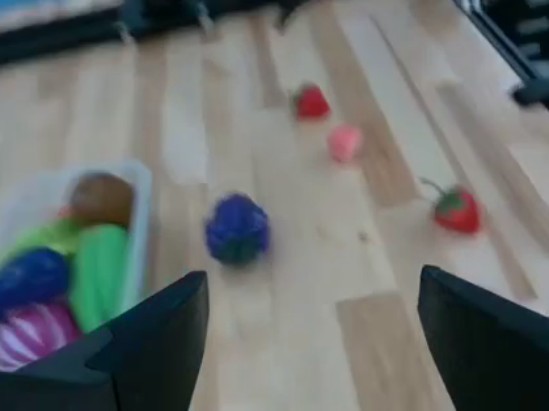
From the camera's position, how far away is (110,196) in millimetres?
319

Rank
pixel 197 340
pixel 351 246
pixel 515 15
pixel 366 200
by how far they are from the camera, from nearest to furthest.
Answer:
pixel 197 340, pixel 351 246, pixel 366 200, pixel 515 15

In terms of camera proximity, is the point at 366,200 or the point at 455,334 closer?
the point at 455,334

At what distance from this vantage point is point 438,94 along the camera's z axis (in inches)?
16.74

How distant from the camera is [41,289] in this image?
273 mm

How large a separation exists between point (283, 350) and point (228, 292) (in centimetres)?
6.2

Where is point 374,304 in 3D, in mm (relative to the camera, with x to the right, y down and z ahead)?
(70, 70, 298)

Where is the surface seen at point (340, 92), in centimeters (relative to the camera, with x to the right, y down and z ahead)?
(6.9, -11.9, 45.0)

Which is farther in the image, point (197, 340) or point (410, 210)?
point (410, 210)

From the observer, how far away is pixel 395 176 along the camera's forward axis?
36.9 centimetres

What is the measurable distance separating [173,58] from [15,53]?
23.7 cm

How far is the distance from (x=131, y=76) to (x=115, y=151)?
5.27 inches

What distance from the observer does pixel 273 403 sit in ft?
0.874

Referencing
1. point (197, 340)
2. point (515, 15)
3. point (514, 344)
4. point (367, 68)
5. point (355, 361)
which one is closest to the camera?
point (514, 344)

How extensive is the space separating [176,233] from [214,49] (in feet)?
0.927

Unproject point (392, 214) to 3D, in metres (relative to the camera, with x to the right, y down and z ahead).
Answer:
(0.095, 0.007, 0.344)

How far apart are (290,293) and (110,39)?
0.468 metres

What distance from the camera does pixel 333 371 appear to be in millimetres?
273

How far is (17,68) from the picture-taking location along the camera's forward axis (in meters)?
0.582

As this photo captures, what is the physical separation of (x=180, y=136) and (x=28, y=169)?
6.50 inches

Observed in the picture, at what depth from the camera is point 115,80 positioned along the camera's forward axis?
52.8 centimetres

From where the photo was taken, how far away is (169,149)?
1.416ft
